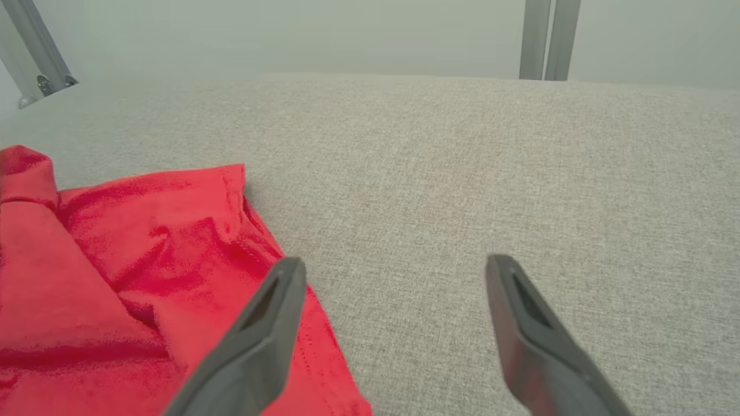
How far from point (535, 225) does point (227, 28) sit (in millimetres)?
767

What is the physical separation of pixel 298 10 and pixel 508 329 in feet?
2.62

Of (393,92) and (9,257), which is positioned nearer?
(9,257)

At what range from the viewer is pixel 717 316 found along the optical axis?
7.90 inches

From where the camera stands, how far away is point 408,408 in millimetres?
188

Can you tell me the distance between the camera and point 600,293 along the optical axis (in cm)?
21.7

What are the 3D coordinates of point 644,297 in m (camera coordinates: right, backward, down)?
(0.132, -0.212, 0.043)

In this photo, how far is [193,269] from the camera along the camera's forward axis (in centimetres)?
25.2

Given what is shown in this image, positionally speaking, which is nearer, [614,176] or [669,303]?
[669,303]

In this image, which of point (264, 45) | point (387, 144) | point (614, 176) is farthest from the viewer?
point (264, 45)

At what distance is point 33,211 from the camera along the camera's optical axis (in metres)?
0.25

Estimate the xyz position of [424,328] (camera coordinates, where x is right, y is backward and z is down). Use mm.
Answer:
(26, -214, 58)

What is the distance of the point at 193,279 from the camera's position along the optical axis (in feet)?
0.82

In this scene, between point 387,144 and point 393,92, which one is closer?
point 387,144

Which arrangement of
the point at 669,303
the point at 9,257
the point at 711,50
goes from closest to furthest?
the point at 669,303
the point at 9,257
the point at 711,50

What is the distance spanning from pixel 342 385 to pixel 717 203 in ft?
0.78

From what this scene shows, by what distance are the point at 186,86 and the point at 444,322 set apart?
16.53 inches

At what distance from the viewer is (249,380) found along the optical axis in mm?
77

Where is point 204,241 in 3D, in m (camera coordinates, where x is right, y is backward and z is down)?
(-0.094, -0.257, 0.019)

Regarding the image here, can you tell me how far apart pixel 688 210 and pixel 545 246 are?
0.298 ft

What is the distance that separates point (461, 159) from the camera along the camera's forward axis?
319 millimetres

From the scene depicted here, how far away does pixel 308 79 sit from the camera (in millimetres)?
489

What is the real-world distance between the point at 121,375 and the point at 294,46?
71.2 centimetres
